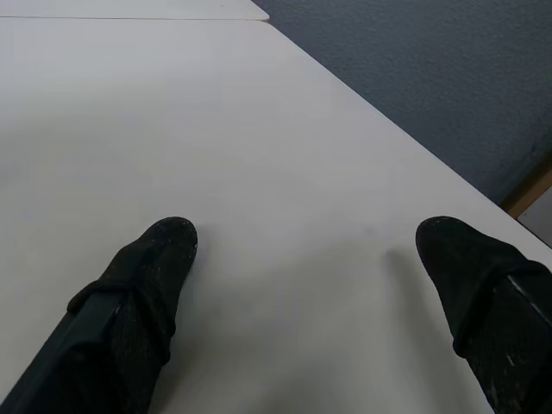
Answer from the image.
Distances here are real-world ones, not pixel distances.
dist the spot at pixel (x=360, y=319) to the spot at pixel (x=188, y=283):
5cm.
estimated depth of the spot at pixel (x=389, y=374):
9cm.
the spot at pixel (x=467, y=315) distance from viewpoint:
7cm.
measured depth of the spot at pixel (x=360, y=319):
10cm.
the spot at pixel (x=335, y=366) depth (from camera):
9cm.
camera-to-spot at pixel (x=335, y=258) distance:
12cm.
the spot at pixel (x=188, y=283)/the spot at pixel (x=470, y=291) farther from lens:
The spot at pixel (x=188, y=283).
